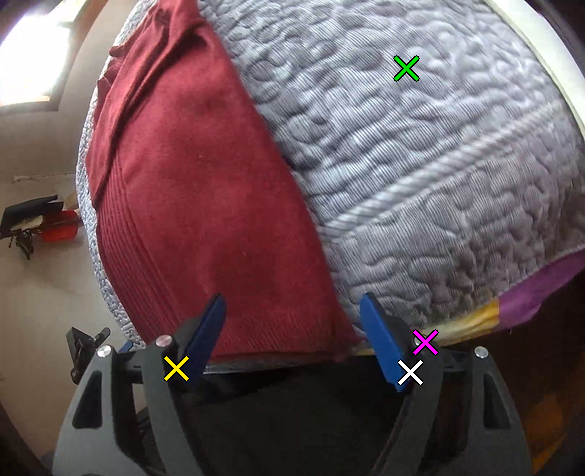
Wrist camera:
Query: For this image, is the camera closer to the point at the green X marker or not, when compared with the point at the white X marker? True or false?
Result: false
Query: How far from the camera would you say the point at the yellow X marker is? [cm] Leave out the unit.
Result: 6.4
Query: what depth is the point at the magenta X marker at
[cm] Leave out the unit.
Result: 7.2
